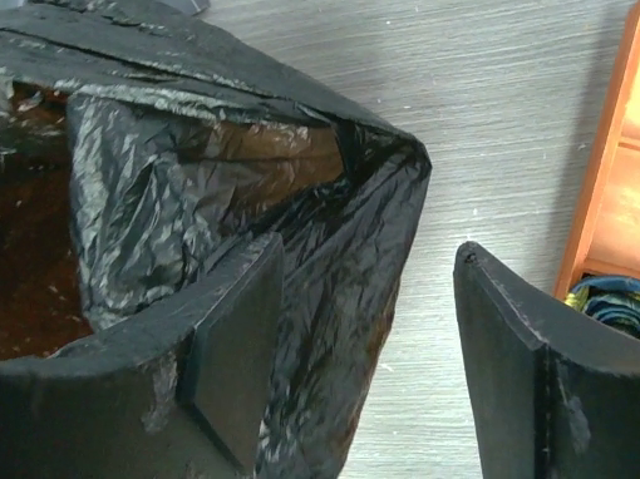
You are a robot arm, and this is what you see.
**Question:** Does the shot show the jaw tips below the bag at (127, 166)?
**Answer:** yes

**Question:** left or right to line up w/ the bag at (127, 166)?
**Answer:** left

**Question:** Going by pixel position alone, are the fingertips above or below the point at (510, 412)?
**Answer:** above

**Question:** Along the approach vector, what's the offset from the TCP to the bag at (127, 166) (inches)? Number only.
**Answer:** 1.3

